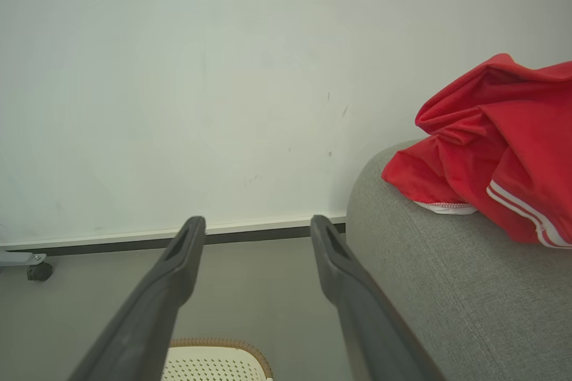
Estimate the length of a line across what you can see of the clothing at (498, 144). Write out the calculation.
True span ≈ 14.9 cm
Edges: (498, 55), (498, 225)
Apparent span = 225 - 55 = 170 px
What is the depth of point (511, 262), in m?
0.230
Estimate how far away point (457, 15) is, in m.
0.425
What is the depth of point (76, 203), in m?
0.728
